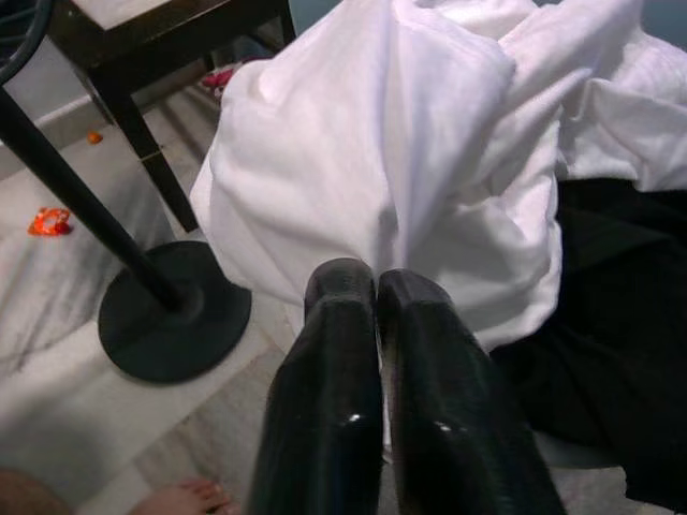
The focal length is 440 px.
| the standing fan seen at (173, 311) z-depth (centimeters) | 84 |
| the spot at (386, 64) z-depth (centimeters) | 14 |
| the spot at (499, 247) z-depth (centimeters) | 18 |
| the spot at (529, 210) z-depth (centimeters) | 20 |
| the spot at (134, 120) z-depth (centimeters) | 66 |
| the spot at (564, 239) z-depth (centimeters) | 24 |
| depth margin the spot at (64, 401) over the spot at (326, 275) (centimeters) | 70 |
